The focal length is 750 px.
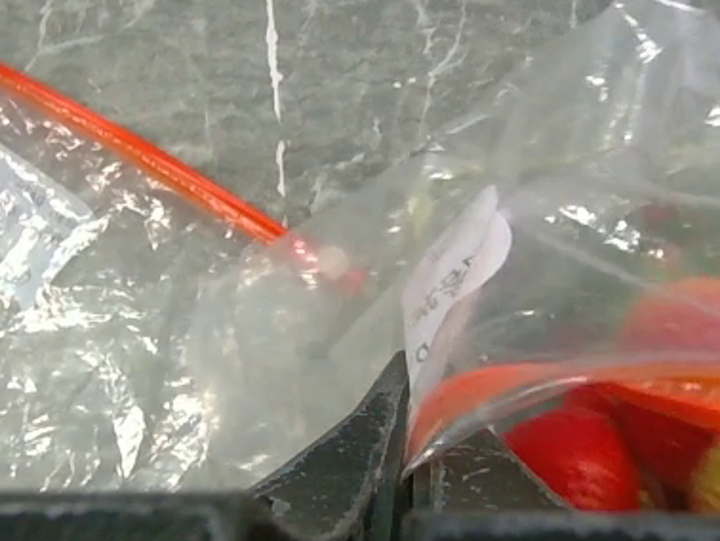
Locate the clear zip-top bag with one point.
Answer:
[610,204]

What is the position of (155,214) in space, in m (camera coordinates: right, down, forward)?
(-0.092, -0.026, 0.357)

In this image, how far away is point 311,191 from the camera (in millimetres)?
385

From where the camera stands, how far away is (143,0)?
0.396 meters

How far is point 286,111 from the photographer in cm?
39.8

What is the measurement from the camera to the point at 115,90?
375mm

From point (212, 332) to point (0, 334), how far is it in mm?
83

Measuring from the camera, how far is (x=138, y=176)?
360 mm

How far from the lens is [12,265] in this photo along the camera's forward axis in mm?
331

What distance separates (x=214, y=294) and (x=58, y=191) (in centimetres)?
8.1

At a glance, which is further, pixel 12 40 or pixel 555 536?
pixel 12 40

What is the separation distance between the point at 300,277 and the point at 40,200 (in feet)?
0.380

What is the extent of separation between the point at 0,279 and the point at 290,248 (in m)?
0.122

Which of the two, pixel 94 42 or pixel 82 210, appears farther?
pixel 94 42

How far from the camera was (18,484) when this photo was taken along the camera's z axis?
0.304 m

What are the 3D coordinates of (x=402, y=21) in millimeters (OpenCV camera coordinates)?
(26, -146, 442)

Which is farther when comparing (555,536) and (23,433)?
(23,433)

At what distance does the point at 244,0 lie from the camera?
41.5cm
